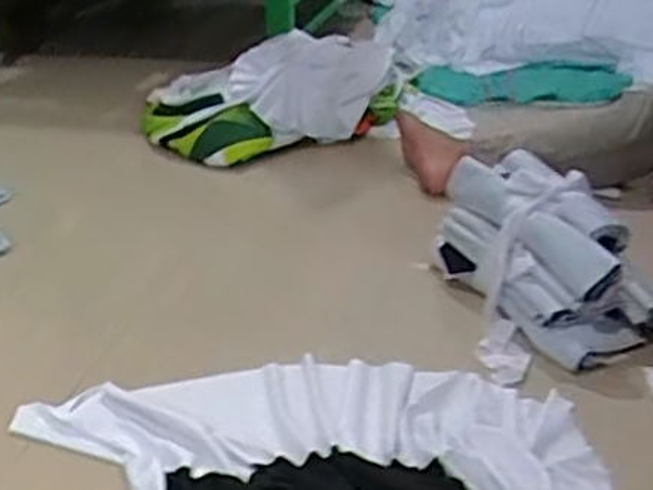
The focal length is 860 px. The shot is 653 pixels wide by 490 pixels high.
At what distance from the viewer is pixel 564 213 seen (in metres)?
1.212

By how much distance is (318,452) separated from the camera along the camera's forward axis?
37.17 inches

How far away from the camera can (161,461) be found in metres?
0.934

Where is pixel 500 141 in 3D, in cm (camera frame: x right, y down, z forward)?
(36.9, -21.9, 182.9)

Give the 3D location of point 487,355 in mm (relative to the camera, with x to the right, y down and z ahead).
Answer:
(214, 147, 1149)

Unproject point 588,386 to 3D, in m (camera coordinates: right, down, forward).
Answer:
(0.323, 0.175, 1.070)

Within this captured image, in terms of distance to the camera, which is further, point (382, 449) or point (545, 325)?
point (545, 325)

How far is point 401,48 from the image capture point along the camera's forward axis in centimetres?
247.8

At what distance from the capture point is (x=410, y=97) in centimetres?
199.6

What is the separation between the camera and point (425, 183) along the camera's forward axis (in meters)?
1.703

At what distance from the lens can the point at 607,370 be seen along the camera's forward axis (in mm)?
1108

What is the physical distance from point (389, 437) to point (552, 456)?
17.6cm

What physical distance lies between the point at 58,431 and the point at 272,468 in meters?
0.262

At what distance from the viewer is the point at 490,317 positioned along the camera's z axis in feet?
4.076

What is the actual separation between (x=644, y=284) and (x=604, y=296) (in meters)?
0.069

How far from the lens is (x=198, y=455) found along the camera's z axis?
0.945 m

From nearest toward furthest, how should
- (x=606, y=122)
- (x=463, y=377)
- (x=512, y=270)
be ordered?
1. (x=463, y=377)
2. (x=512, y=270)
3. (x=606, y=122)

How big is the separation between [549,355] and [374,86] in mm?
964

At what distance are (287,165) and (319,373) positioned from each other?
72.0cm

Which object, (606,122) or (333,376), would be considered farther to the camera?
(606,122)

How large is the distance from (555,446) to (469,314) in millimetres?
351

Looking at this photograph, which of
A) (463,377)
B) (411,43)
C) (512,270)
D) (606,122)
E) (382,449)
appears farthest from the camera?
(411,43)

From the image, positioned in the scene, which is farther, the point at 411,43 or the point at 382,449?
the point at 411,43
